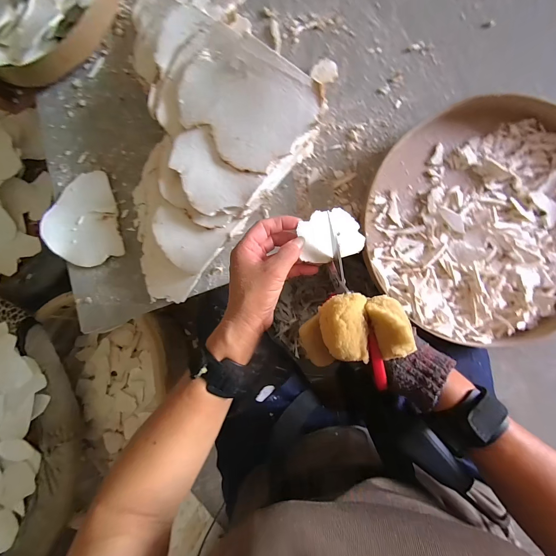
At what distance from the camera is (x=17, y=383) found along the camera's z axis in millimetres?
750

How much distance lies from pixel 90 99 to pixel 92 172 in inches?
5.60

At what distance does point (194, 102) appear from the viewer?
0.365 metres

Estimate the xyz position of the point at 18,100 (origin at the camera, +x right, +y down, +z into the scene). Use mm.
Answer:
(-517, -353, 570)

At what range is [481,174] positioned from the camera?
0.379m

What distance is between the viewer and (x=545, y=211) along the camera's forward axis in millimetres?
368

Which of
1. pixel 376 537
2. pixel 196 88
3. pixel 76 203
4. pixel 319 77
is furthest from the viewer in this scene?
pixel 76 203

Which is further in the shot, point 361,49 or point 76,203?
point 76,203

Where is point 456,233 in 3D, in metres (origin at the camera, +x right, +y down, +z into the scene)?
(0.237, -0.059, 0.379)

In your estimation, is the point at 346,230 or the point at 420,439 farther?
the point at 346,230

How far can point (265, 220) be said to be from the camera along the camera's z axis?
0.309 meters

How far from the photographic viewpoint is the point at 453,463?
246 mm

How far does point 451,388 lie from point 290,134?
0.311 metres

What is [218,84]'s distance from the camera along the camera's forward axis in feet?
1.168

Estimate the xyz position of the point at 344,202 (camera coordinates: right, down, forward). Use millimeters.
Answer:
(95, -108, 410)

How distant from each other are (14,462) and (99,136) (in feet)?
2.908

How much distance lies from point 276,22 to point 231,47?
0.158 metres

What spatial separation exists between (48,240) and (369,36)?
1.944 feet

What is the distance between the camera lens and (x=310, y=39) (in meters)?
0.436

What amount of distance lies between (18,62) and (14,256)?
0.566 m

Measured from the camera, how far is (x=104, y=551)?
213 millimetres

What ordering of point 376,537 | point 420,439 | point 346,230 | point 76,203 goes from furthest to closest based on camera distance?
point 76,203 > point 346,230 > point 420,439 > point 376,537

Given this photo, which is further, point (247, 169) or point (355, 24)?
point (355, 24)
